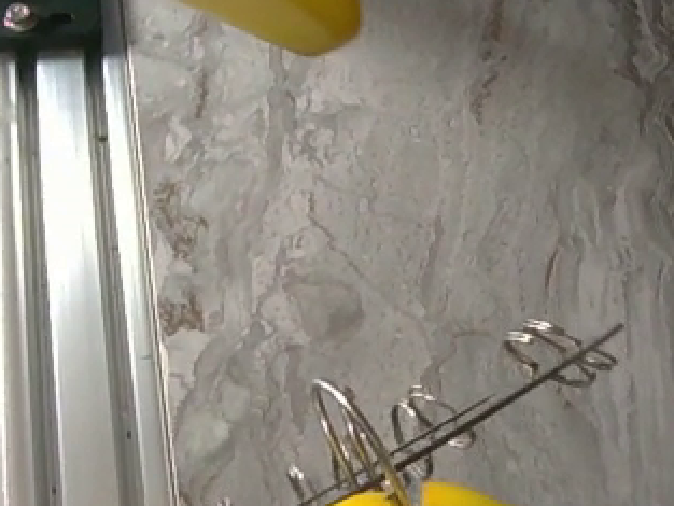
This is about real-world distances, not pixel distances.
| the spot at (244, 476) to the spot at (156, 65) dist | 7.7 inches |
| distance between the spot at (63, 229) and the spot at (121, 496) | 4.6 inches |
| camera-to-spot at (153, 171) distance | 15.1 inches |
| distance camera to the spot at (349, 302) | 14.7 inches |
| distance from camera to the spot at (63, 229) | 14.6 inches |
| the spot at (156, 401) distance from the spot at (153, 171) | 4.1 inches |
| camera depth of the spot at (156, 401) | 13.6 inches |
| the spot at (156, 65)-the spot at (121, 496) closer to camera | the spot at (121, 496) |
